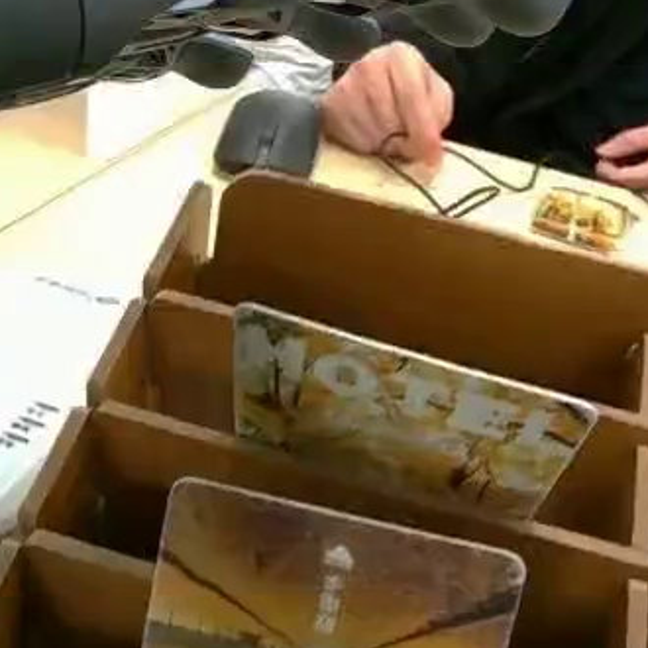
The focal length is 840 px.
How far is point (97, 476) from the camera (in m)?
0.158
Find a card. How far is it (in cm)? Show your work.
Location: (399, 419)
Opposite edges: (236, 371), (564, 468)
Size in pixels = √((564 − 236)² + (468 − 371)²) = 342 px
Actual size ≈ 5.5 cm
Depth = focal length × actual size ÷ size in pixels = 840 × 5.5 ÷ 342 = 13.5 cm
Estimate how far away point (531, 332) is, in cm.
18.3
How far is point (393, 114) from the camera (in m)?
0.527
